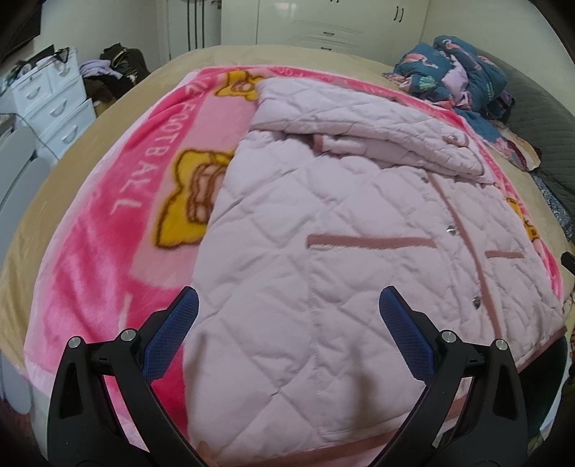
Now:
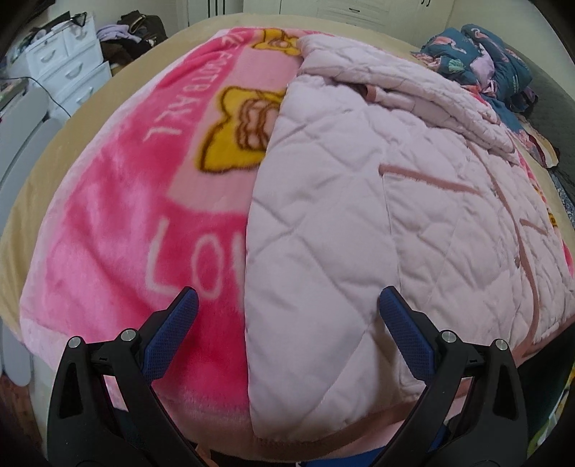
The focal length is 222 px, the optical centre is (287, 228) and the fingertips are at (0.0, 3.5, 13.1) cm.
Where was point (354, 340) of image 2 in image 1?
[261, 401]
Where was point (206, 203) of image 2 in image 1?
[160, 279]
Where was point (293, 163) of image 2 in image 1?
[225, 245]
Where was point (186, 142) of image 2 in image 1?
[145, 216]
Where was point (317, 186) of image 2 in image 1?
[242, 268]
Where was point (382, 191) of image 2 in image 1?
[306, 265]
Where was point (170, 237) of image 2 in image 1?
[133, 310]
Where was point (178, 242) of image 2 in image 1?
[139, 313]
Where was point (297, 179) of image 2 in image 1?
[225, 262]
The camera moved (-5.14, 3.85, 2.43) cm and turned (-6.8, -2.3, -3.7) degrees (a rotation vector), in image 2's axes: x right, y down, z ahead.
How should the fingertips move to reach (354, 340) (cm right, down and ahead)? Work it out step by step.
In image 1: (261, 401)
Lens distortion: too large to triangulate
Estimated depth: about 9.8 cm
Right of the camera: about 3.4 cm
Down from the camera: about 5.7 cm
From the fingertips = (right, down, depth) - fingertips = (3.4, 5.7, 9.8) - (0.0, 3.5, 13.1) = (3.4, 2.2, -3.3) cm
Between the fingers? maybe
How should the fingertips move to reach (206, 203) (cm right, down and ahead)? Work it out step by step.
In image 1: (160, 279)
Lens distortion: too large to triangulate
Estimated depth: about 16.5 cm
Right of the camera: about -6.4 cm
Down from the camera: about -2.0 cm
From the fingertips = (right, down, depth) - fingertips = (-6.4, -2.0, 16.5) - (0.0, 3.5, 13.1) = (-6.4, -5.5, 3.4) cm
Between the fingers? no
